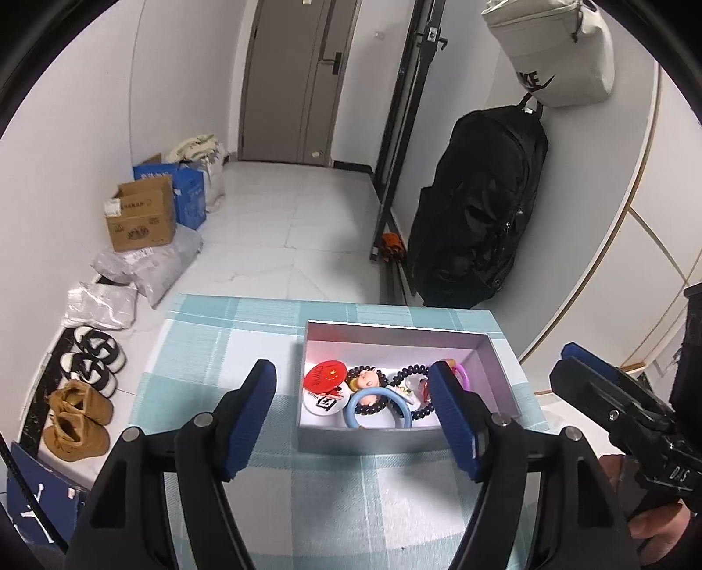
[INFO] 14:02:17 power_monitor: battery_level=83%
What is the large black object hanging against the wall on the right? It is a black backpack.
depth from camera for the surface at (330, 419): The camera sees the surface at (330, 419) at a depth of 22.2 cm.
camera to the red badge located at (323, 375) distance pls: Relative to the camera, the red badge located at (323, 375) sits at a depth of 24.4 cm.
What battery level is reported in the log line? 83%
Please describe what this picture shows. A black gripper with blue pads is positioned over an open box of bracelets and round badges on a checked tablecloth, with a tiled hallway, cardboard boxes, shoes and hanging bags in the background.
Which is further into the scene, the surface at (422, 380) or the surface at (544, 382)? Between the surface at (544, 382) and the surface at (422, 380), the one that lies farther from the camera is the surface at (544, 382).
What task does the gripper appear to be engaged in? Reaching for small accessories
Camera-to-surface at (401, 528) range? From the viewpoint of this photo, the surface at (401, 528) is 15.5 cm away.
